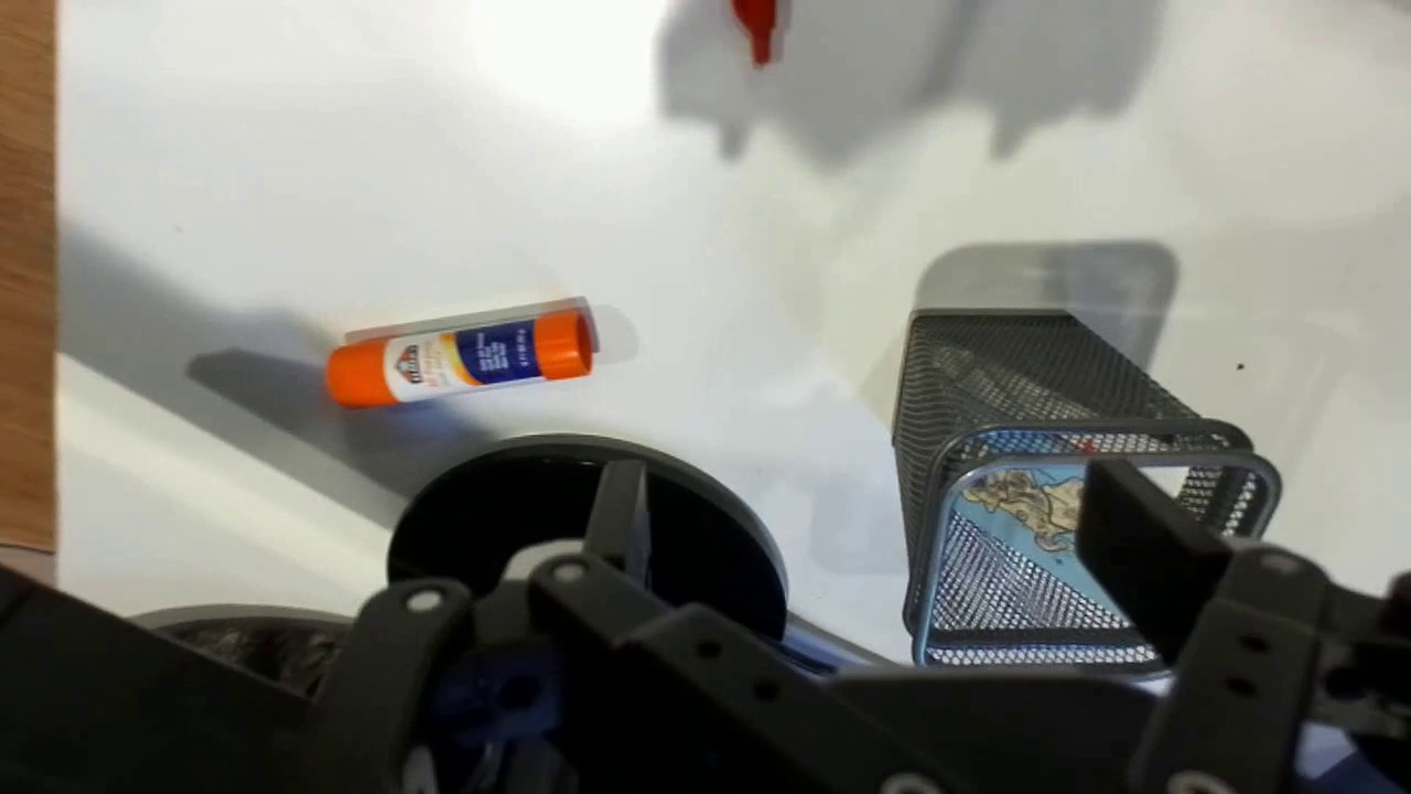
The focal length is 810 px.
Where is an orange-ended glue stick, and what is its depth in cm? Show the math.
Position in the image: (409, 367)
Opposite edges: (326, 379), (591, 340)
Span in the image = √((591 - 326)² + (379 - 340)²) = 268 px
True span ≈ 11.0 cm
Distance = focal length · true span / span in the image = 810 · 11.0 / 268 = 33.2 cm
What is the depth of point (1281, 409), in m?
0.368
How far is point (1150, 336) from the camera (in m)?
0.347
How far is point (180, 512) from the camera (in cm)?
39.3
